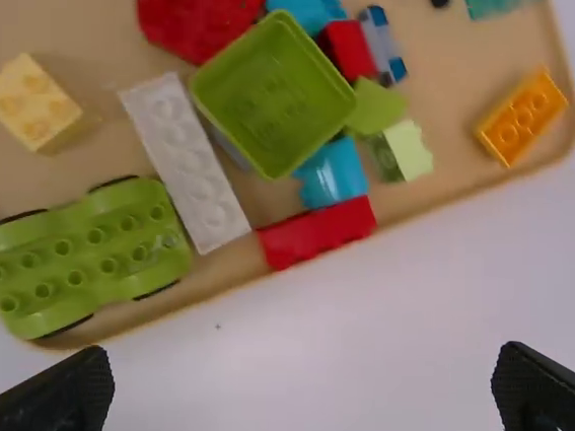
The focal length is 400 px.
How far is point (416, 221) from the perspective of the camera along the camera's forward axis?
0.838ft

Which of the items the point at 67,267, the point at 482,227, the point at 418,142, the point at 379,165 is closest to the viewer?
the point at 67,267

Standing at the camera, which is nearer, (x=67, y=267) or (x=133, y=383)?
(x=67, y=267)

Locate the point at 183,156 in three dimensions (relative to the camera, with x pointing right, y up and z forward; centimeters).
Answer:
(-5.6, 3.2, 21.7)

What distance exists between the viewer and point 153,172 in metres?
0.229

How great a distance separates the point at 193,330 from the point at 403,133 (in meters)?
0.166

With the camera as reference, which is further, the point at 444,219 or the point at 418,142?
the point at 444,219

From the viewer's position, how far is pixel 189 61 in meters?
0.220

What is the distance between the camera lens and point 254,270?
0.783 ft

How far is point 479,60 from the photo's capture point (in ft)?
0.877

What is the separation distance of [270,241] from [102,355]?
0.400ft

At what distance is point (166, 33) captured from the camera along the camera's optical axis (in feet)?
0.693

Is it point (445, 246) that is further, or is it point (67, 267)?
point (445, 246)

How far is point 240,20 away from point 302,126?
0.066 metres

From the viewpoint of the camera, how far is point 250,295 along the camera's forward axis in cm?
24.0

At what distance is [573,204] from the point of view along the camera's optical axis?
11.13 inches

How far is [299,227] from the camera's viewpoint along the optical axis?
0.691 feet

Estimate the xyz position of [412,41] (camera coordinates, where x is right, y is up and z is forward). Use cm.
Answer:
(8.2, 11.4, 25.6)

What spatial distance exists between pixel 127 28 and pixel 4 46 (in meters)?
0.063

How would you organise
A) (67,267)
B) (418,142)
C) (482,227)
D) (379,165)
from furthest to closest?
(482,227), (379,165), (418,142), (67,267)

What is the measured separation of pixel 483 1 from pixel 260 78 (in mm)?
163

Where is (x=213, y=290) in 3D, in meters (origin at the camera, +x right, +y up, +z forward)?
(-0.043, -0.044, 0.234)

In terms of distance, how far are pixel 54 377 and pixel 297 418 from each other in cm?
20.0
